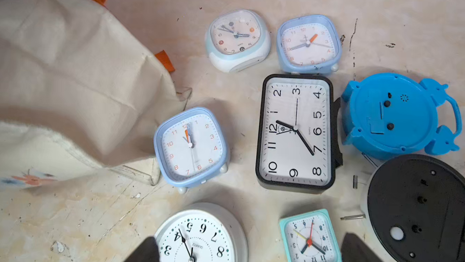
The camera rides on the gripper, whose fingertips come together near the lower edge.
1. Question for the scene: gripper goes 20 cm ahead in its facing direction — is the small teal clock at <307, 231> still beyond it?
No.
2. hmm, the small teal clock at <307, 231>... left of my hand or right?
right
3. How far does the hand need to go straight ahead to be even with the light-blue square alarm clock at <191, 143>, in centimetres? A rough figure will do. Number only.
21
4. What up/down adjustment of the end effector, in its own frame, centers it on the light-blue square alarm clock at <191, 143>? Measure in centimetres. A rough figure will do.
down by 8
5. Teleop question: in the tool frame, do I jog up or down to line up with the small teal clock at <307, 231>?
down
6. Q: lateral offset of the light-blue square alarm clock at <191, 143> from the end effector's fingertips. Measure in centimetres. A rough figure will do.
left by 8
